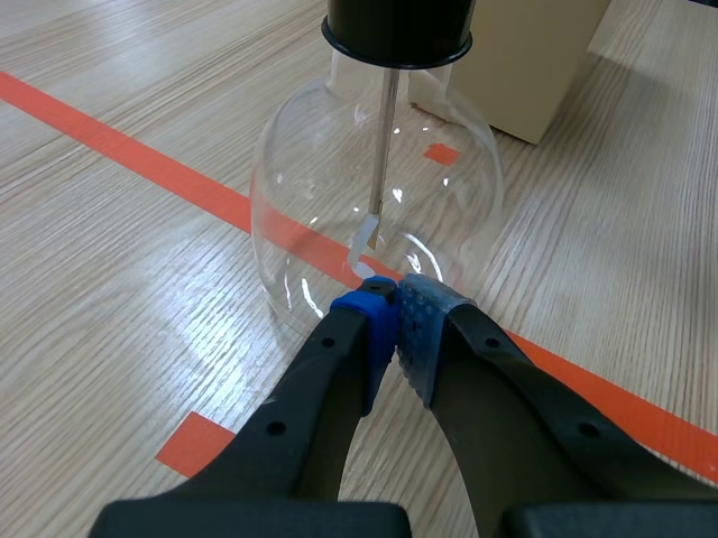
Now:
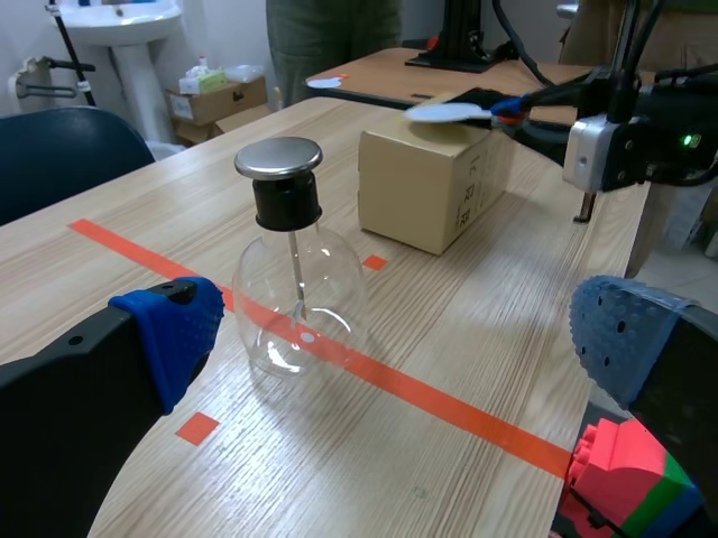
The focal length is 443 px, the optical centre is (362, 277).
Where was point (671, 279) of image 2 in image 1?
hidden
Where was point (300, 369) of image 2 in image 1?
hidden
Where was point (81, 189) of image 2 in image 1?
out of view
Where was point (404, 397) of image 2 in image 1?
hidden
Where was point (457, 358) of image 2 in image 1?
[601, 313]
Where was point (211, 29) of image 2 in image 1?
out of view
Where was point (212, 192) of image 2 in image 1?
[174, 23]
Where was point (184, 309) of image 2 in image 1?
on the gripper
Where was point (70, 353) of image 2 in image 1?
on the gripper
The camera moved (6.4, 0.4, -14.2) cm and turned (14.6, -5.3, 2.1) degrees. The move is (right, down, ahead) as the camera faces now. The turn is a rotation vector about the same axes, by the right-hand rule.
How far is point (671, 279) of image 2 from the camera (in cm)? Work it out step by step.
Match in image 1: hidden, so can't triangulate
Estimated depth ≈ 156.0 cm
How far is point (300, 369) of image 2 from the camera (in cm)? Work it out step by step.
Match in image 1: hidden, so can't triangulate
Estimated depth ≈ 30.0 cm
